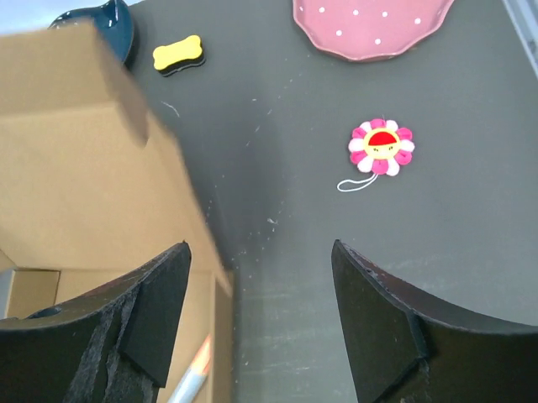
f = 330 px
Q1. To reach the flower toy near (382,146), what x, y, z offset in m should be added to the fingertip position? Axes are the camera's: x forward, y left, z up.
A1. [0.215, -0.129, 0.084]

